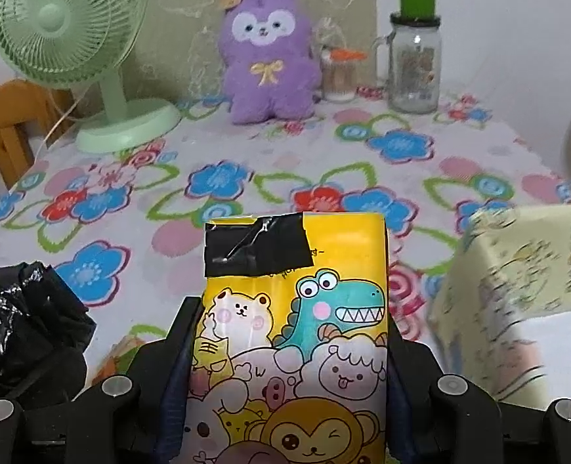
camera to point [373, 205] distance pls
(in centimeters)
approximately 38.4 centimeters
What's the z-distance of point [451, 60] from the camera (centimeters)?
approximately 63.7 centimeters
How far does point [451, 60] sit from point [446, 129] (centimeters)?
approximately 22.7 centimeters
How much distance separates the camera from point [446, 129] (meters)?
approximately 0.507 meters
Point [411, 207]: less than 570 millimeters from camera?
yes
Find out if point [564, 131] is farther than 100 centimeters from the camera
no
